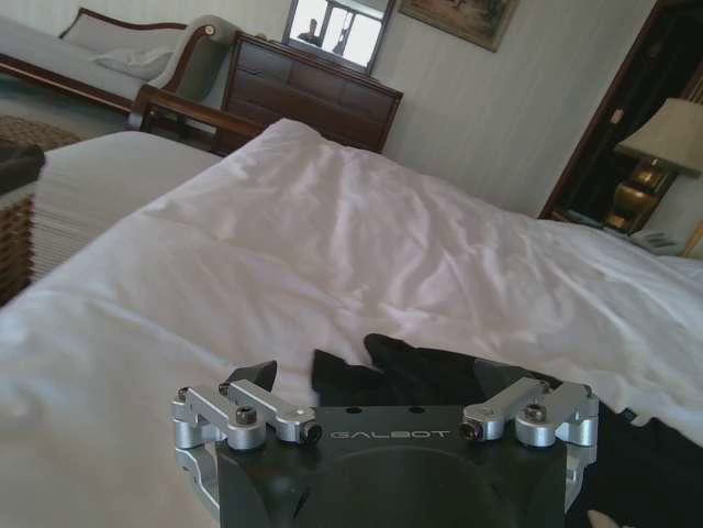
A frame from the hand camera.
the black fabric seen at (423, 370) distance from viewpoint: 0.40 m
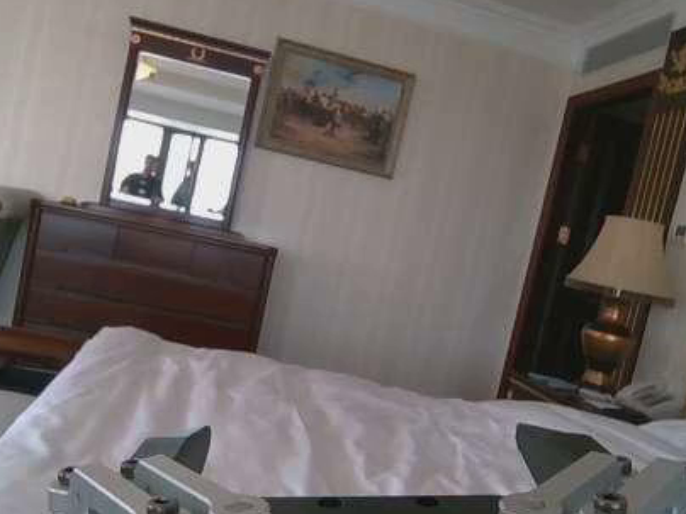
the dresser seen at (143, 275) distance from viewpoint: 3.17 m
